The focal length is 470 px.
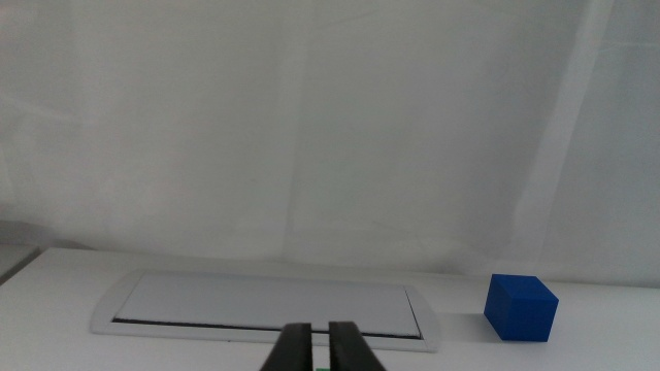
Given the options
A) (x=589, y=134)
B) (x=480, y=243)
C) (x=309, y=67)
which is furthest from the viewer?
(x=480, y=243)

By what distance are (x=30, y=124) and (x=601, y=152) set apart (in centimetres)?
64.5

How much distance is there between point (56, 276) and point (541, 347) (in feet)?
1.626

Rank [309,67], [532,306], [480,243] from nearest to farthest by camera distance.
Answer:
[532,306] → [309,67] → [480,243]

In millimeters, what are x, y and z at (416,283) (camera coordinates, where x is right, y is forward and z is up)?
(94, 539, -111)

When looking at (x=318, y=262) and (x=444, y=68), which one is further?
(x=318, y=262)

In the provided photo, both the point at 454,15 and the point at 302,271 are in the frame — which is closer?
the point at 454,15

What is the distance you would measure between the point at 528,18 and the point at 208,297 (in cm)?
43.5

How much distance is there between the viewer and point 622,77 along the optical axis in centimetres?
51.4

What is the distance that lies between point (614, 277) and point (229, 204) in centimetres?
50.3

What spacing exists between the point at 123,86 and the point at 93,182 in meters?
0.124

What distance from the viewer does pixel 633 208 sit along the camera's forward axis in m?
0.583

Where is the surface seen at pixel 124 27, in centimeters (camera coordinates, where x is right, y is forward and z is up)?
(-21.1, 47.0, 16.2)

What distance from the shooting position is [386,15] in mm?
473

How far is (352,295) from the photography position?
50.3 cm

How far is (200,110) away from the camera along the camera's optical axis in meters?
0.505

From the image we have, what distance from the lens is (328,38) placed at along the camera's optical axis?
478 mm

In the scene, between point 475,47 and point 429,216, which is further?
point 429,216

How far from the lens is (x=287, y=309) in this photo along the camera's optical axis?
0.466 metres

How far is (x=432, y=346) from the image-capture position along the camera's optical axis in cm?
42.9

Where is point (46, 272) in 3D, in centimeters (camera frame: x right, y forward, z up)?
(-30.7, 50.0, -9.0)

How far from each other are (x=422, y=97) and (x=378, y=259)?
20.8 cm

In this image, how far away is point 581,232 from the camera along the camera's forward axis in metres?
0.590
